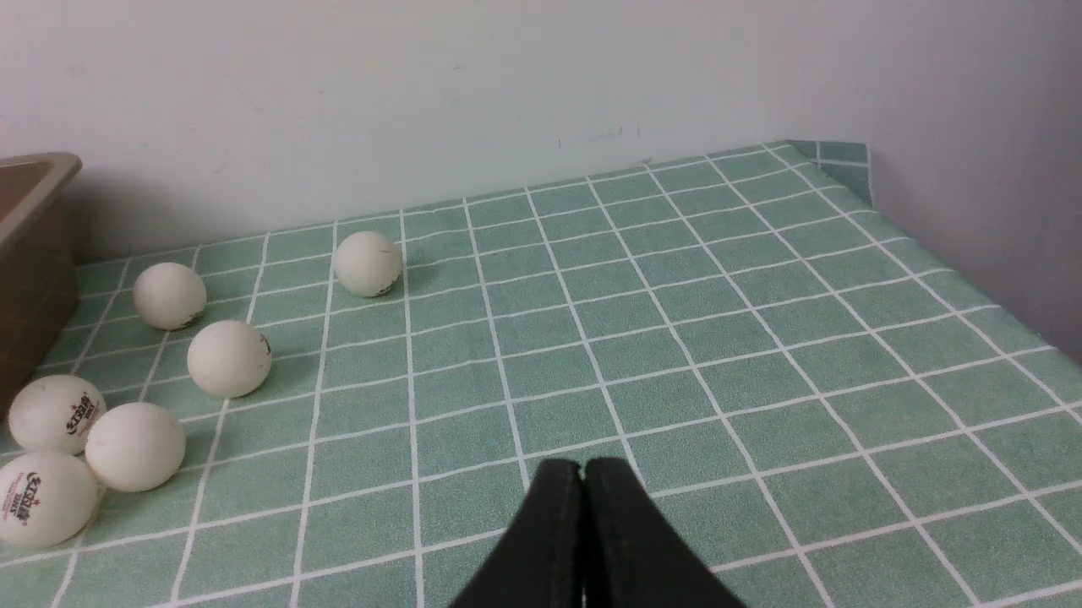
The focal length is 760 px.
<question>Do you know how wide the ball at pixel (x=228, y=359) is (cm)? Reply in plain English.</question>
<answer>The real-world width of the ball at pixel (x=228, y=359) is close to 4.0 centimeters.</answer>
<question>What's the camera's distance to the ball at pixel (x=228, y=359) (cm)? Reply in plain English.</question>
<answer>From the viewpoint of this photo, the ball at pixel (x=228, y=359) is 39.0 centimeters away.</answer>
